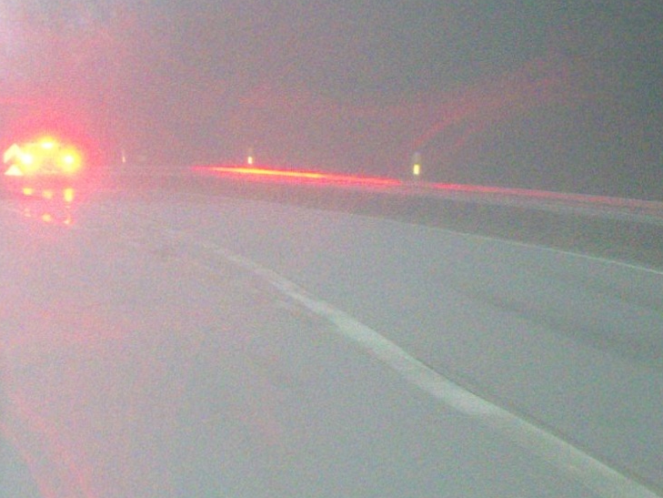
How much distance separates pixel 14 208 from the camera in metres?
73.8

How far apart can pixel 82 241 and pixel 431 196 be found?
1491 cm

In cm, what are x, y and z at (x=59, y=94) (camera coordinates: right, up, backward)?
(-645, 365, -7377)

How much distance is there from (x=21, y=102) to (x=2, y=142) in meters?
1.04

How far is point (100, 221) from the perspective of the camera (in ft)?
243

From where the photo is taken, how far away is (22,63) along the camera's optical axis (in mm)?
73618

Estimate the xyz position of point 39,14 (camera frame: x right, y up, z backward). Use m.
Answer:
(-6.91, 5.53, -73.69)

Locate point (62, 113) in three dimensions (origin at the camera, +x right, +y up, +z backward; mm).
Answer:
(-6389, 3191, -73881)

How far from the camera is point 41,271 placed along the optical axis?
242 ft

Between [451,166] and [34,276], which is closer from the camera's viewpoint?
[451,166]

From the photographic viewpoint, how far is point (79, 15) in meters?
73.8

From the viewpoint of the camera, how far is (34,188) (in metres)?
73.8

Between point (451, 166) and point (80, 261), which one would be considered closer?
point (451, 166)

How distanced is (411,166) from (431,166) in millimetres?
437

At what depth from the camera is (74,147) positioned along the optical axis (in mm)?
73894

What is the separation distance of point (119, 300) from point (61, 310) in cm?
141

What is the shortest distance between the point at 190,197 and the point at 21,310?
4826 mm

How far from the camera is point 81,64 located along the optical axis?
7378 cm

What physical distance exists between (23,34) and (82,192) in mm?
3986

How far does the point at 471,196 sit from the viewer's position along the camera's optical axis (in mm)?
61433

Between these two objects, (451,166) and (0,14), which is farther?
(0,14)
